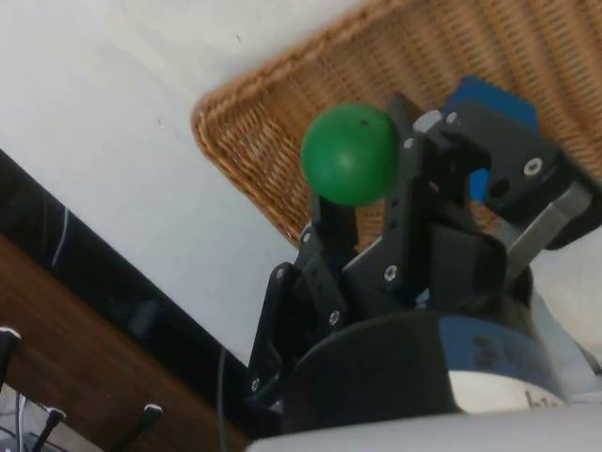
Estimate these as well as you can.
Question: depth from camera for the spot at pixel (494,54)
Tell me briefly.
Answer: Looks like 351 mm.

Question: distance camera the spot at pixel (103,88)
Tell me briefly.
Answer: I'd say 464 mm.

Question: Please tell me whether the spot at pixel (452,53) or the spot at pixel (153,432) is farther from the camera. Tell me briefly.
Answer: The spot at pixel (153,432) is further away.

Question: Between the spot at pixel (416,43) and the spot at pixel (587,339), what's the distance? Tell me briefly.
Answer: approx 315 mm

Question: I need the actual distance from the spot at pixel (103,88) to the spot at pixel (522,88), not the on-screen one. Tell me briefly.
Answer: My estimate is 316 mm.

